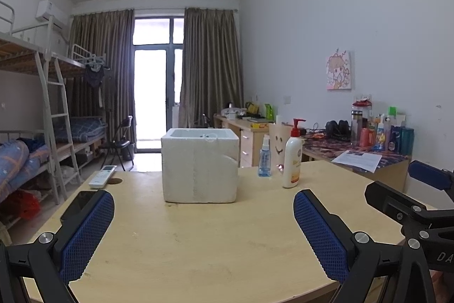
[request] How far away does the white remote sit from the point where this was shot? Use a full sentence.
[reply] The estimated depth of the white remote from the camera is 615mm.
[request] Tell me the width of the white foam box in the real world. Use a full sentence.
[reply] The white foam box is roughly 176mm across.
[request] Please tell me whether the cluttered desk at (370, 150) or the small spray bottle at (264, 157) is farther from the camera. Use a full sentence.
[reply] Of the cluttered desk and the small spray bottle at (264, 157), the one farther from the camera is the cluttered desk.
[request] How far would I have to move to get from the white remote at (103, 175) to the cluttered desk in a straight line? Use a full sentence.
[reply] The direct distance between the white remote and the cluttered desk works out to 1286mm.
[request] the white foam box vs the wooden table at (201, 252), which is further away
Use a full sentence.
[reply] Of the pair the white foam box and the wooden table, the one farther out is the white foam box.
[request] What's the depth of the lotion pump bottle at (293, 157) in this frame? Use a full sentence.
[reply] The lotion pump bottle at (293, 157) is at a depth of 567mm.
